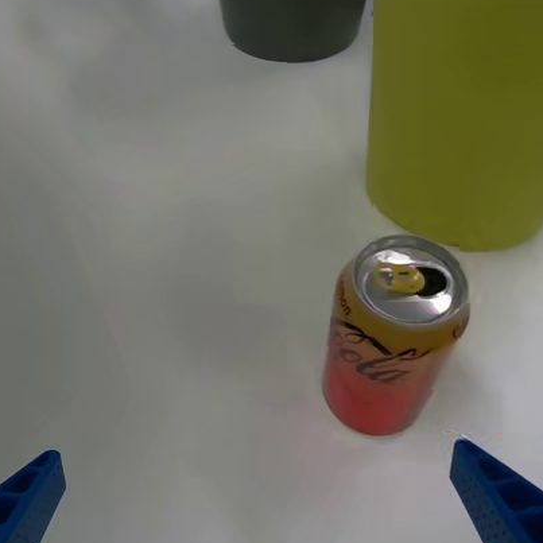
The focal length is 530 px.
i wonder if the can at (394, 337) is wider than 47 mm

yep

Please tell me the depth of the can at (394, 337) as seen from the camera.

About 24.2 cm.

